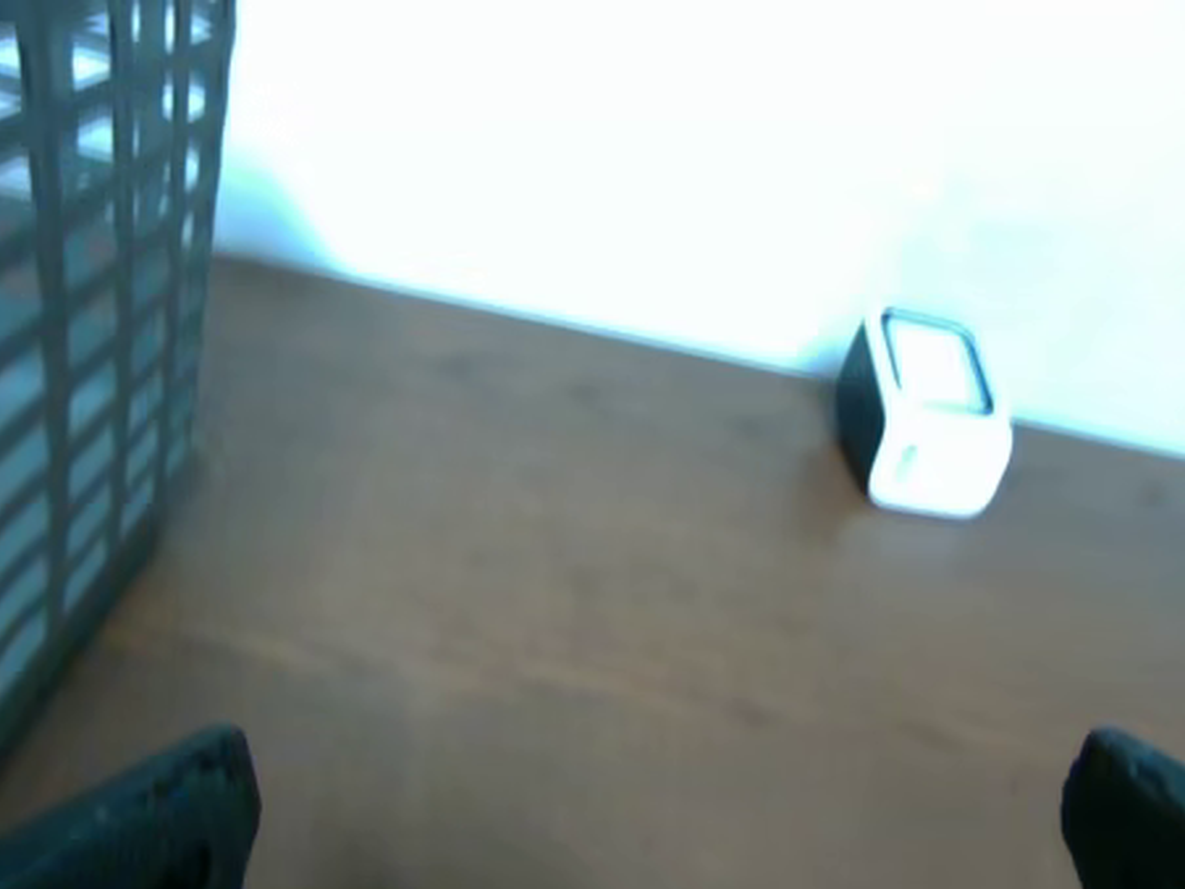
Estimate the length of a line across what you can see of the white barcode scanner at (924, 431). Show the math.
Physical size ≈ 12.9 cm
Edges: (924, 316), (924, 512)
Size in pixels = 512 − 316 = 196 px
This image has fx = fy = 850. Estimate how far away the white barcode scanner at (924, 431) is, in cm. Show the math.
Distance from the camera = focal length × physical size ÷ size in pixels = 850 × 12.9 ÷ 196 = 55.9 cm
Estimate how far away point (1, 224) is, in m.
0.17
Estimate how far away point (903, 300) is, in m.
0.63
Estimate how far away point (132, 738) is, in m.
0.28
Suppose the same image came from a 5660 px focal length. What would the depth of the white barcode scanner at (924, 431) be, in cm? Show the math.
Distance from the camera = focal length × physical size ÷ size in pixels = 5660 × 12.9 ÷ 196 = 372.5 cm
